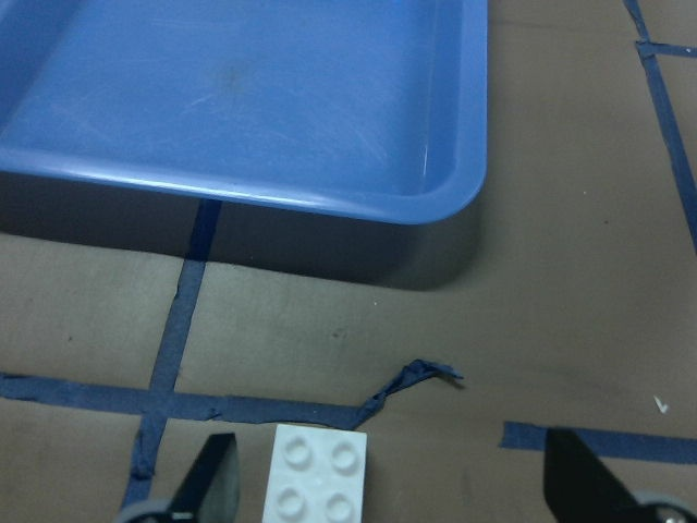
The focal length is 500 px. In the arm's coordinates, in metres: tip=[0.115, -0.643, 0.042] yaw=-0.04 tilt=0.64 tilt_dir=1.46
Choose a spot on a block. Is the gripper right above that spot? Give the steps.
Block: at (318, 463)
Where the gripper would land: (378, 466)
Error right in the picture ~ -0.023 m
Error up in the picture ~ -0.002 m
Picture right, in the arm's axes = (cos(yaw), sin(yaw)) = (cos(-0.04), sin(-0.04)) = (0.999, -0.040)
Picture up, in the arm's axes = (-sin(yaw), cos(yaw)) = (0.040, 0.999)
Move = error right * picture right + error up * picture up = -0.023 * (0.999, -0.040) + (-0.002) * (0.040, 0.999) = (-0.023, -0.001) m
Goal = tip + move = (0.115, -0.643) + (-0.023, -0.001) = (0.092, -0.644) m
Distance to move = sqrt((-0.023)**2 + (-0.001)**2) = 0.023 m
Lined up (within 0.02 m)? 0.023 >= 0.02, so no
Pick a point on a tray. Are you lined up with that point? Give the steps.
Tray: at (342, 108)
Where the gripper would land: (378, 466)
Error right in the picture ~ -0.014 m
Error up in the picture ~ 0.185 m
Picture right, in the arm's axes = (cos(yaw), sin(yaw)) = (cos(-0.04), sin(-0.04)) = (0.999, -0.040)
Picture up, in the arm's axes = (-sin(yaw), cos(yaw)) = (0.040, 0.999)
Move = error right * picture right + error up * picture up = -0.014 * (0.999, -0.040) + 0.185 * (0.040, 0.999) = (-0.007, 0.185) m
Goal = tip + move = (0.115, -0.643) + (-0.007, 0.185) = (0.108, -0.458) m
Distance to move = sqrt((-0.007)**2 + 0.185**2) = 0.185 m
Lined up (within 0.02 m)? 0.185 >= 0.02, so no
